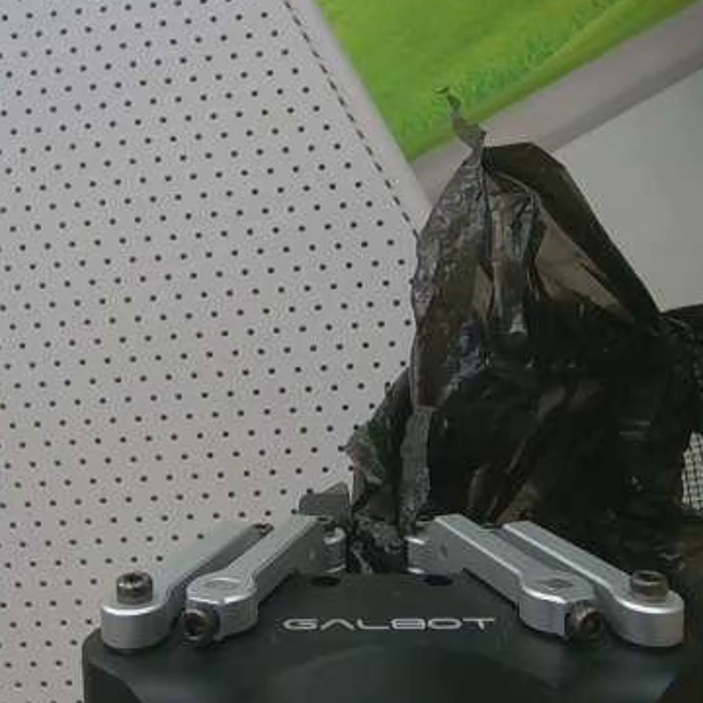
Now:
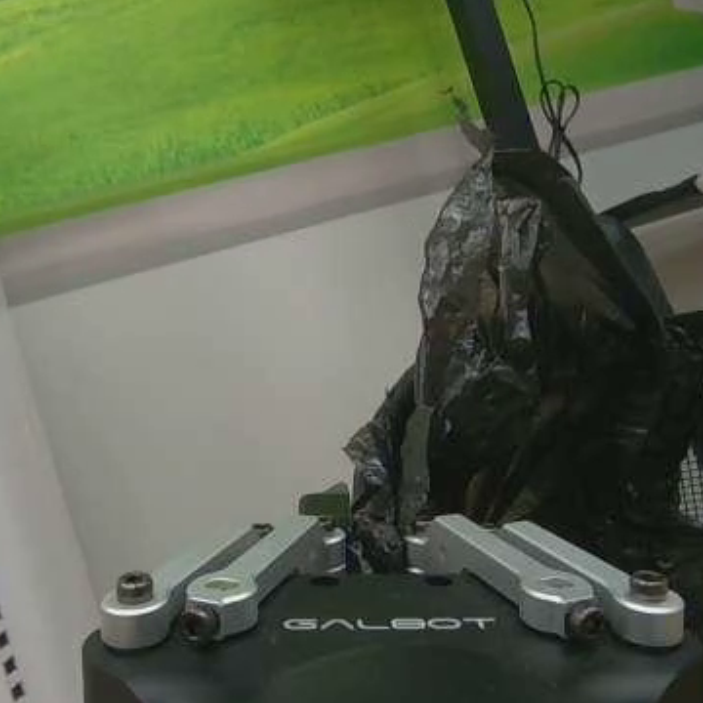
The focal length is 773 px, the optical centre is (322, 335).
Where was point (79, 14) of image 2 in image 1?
out of view
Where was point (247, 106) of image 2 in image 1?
[529, 24]
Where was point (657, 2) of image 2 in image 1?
out of view
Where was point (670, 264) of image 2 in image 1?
out of view
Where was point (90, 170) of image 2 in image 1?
[408, 121]
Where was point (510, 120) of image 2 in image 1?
out of view
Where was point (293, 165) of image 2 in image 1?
[584, 65]
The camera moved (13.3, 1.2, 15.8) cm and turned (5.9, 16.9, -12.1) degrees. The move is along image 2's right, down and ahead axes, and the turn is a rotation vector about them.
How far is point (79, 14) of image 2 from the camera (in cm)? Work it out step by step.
Match in image 1: out of view, so can't triangulate
Depth ≈ 96.1 cm
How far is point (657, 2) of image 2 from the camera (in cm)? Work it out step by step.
Match in image 1: out of view, so can't triangulate
Depth ≈ 118.1 cm
